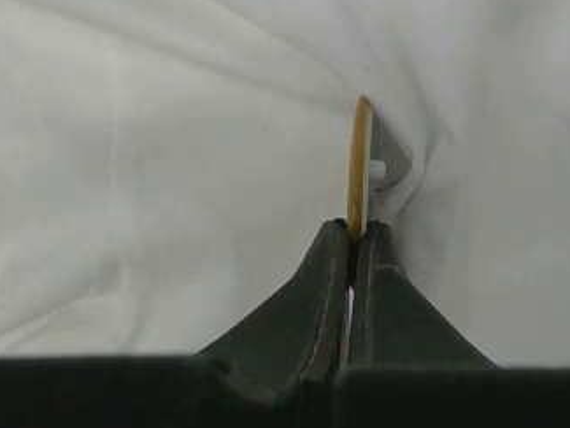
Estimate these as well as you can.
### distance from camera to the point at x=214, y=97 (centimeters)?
19.0 centimeters

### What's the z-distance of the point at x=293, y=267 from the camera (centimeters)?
19.5 centimeters

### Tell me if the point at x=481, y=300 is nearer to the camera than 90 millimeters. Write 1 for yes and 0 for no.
0

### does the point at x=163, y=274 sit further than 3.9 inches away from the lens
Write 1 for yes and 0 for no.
1

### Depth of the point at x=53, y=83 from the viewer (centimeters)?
20.6 centimeters

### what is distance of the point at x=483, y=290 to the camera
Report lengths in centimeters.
17.9 centimeters

